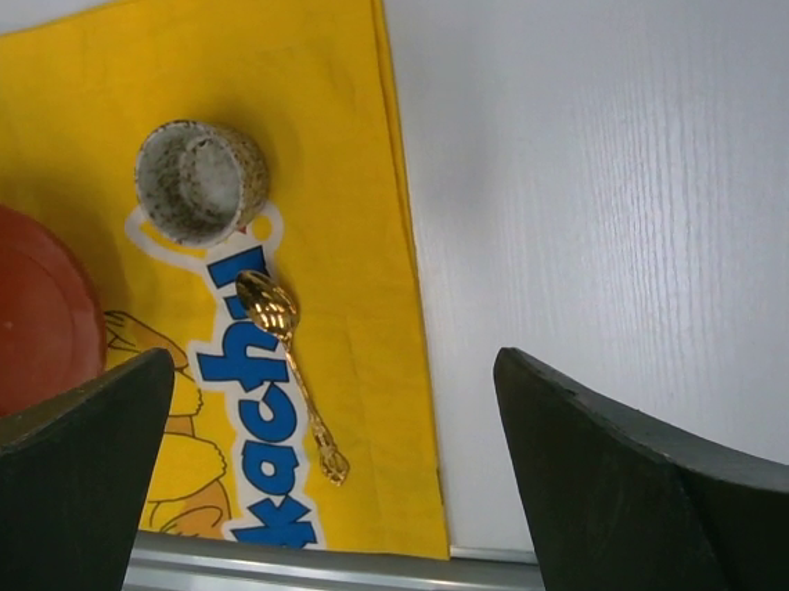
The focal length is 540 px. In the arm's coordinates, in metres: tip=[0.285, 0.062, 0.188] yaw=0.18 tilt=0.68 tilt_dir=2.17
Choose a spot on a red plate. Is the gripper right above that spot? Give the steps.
Red plate: pixel (3, 312)
Spot straight below the gripper: (432, 242)
Error right in the picture ≈ -0.291 m
Error up in the picture ≈ -0.062 m
Picture right, in the arm's axes = (cos(yaw), sin(yaw)) = (cos(0.18), sin(0.18)) = (0.984, 0.179)
Picture up, in the arm's axes = (-sin(yaw), cos(yaw)) = (-0.179, 0.984)
Move = error right · picture right + error up · picture up = -0.291 · (0.984, 0.179) + (-0.062) · (-0.179, 0.984) = (-0.275, -0.113) m
New position = tip + move = (0.285, 0.062) + (-0.275, -0.113) = (0.010, -0.051) m
Distance to move = √((-0.275)² + (-0.113)²) = 0.297 m
Lined up (within 0.02 m)? 0.297 ≥ 0.02, so no
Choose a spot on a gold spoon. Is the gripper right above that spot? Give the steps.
Gold spoon: pixel (267, 303)
Spot straight below the gripper: (432, 242)
Error right in the picture ≈ -0.097 m
Error up in the picture ≈ -0.041 m
Picture right, in the arm's axes = (cos(yaw), sin(yaw)) = (cos(0.18), sin(0.18)) = (0.984, 0.179)
Picture up, in the arm's axes = (-sin(yaw), cos(yaw)) = (-0.179, 0.984)
Move = error right · picture right + error up · picture up = -0.097 · (0.984, 0.179) + (-0.041) · (-0.179, 0.984) = (-0.088, -0.058) m
New position = tip + move = (0.285, 0.062) + (-0.088, -0.058) = (0.197, 0.004) m
Distance to move = √((-0.088)² + (-0.058)²) = 0.105 m
Lined up (within 0.02 m)? 0.105 ≥ 0.02, so no
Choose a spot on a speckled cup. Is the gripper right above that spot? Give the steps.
Speckled cup: pixel (202, 173)
Spot straight below the gripper: (432, 242)
Error right in the picture ≈ -0.144 m
Error up in the picture ≈ 0.035 m
Picture right, in the arm's axes = (cos(yaw), sin(yaw)) = (cos(0.18), sin(0.18)) = (0.984, 0.179)
Picture up, in the arm's axes = (-sin(yaw), cos(yaw)) = (-0.179, 0.984)
Move = error right · picture right + error up · picture up = -0.144 · (0.984, 0.179) + 0.035 · (-0.179, 0.984) = (-0.148, 0.009) m
New position = tip + move = (0.285, 0.062) + (-0.148, 0.009) = (0.137, 0.071) m
Distance to move = √((-0.148)² + 0.009²) = 0.148 m
Lined up (within 0.02 m)? 0.148 ≥ 0.02, so no
